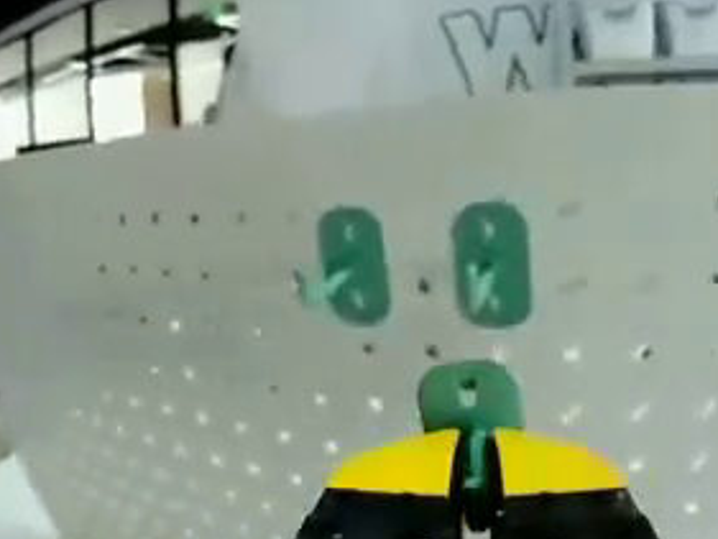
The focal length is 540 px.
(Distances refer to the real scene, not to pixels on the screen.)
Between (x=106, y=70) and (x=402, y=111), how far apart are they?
15.318 feet

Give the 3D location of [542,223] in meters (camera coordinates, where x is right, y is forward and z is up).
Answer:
(0.060, 0.170, 0.014)

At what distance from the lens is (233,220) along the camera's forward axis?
0.724 ft

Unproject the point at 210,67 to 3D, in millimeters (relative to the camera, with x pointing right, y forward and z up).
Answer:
(-1114, 3609, 1385)

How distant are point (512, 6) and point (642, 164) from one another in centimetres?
258.3

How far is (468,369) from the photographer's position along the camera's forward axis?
12.7 cm

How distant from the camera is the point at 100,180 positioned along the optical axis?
0.252 metres

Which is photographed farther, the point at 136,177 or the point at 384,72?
the point at 384,72

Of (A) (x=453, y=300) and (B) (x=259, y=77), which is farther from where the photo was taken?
(B) (x=259, y=77)

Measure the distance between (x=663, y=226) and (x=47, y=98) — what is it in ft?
17.707

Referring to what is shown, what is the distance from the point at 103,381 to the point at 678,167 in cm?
31.7

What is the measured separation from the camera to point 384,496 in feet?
0.284

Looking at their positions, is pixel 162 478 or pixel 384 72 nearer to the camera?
pixel 162 478

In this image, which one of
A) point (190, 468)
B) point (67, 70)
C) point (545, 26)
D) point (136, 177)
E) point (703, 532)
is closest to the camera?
point (703, 532)

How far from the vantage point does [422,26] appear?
2526 mm

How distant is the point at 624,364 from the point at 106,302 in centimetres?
25.3

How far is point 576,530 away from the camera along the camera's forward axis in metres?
0.074

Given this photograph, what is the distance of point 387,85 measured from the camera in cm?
260.7

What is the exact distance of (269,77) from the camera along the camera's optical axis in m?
2.649

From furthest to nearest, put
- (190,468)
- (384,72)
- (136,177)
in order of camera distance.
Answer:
(384,72)
(190,468)
(136,177)

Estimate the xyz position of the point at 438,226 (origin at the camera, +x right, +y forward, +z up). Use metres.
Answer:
(0.027, 0.185, 0.015)

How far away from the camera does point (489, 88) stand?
2486 millimetres

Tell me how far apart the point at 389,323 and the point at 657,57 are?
78.33 inches
